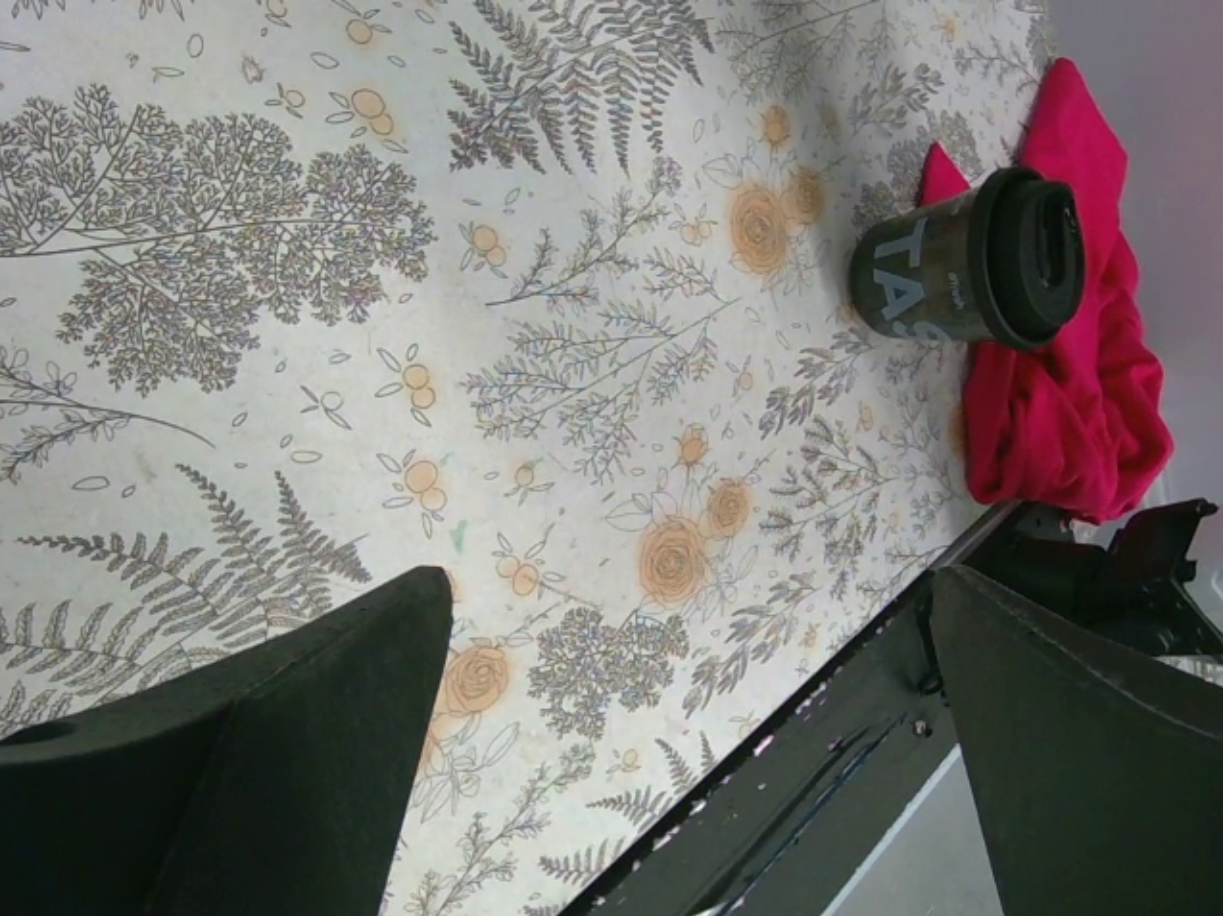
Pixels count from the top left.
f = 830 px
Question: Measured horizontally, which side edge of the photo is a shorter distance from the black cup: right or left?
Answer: right

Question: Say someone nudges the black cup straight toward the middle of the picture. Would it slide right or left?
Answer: left

